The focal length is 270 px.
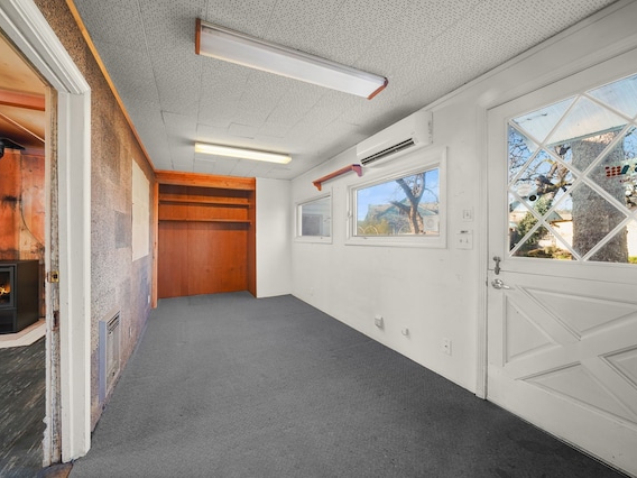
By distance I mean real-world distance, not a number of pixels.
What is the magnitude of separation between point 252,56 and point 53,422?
2.36m

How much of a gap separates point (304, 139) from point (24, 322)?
3.94m

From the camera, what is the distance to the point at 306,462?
1.47 m

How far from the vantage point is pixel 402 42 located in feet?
5.44

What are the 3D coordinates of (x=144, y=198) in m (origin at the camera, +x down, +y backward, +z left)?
(-0.54, -3.47, 2.33)

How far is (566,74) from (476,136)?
556 mm

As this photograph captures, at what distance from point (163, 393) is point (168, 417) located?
13.4 inches

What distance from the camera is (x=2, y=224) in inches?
128

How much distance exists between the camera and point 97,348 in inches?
65.1

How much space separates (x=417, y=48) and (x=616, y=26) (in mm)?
948

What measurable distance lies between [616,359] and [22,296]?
5.29m

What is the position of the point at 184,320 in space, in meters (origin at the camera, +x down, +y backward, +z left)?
(1.16, -3.78, 1.93)

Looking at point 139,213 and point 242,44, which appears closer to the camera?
point 242,44

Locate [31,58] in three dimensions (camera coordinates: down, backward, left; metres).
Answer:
(-0.81, -1.14, 1.29)

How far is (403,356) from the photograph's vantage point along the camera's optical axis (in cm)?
278

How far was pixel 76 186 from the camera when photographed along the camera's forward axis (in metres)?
1.41

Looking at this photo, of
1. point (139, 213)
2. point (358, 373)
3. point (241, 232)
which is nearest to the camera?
point (358, 373)

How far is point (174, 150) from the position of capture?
3.56m

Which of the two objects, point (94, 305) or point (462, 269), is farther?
point (462, 269)

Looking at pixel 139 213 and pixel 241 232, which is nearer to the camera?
pixel 139 213

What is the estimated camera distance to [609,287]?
1551mm

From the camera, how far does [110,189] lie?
1.93 meters

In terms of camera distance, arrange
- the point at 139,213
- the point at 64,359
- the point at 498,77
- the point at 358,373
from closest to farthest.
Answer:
the point at 64,359, the point at 498,77, the point at 358,373, the point at 139,213
